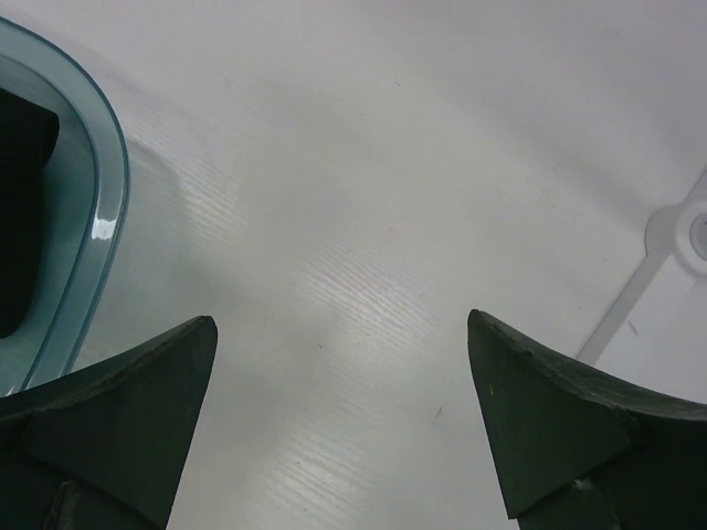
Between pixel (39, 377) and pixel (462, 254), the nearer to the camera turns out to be pixel (39, 377).
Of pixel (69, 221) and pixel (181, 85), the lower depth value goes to pixel (69, 221).
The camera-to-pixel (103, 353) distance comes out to 250 millimeters.
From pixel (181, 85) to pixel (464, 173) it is 192 millimeters.
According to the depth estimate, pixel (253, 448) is 262 millimeters from the camera.
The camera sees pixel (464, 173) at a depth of 302 millimeters.
